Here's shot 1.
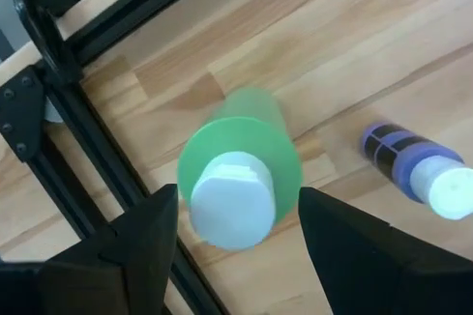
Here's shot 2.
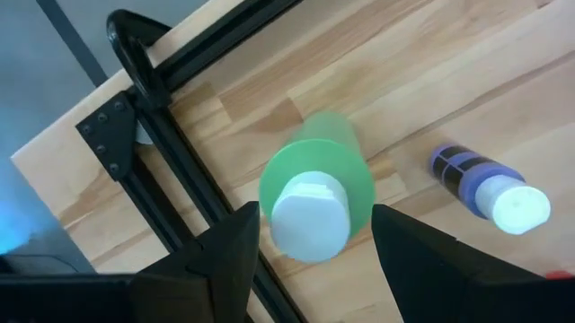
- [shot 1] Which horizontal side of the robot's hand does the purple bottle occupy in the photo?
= right
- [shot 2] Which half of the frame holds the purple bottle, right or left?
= right
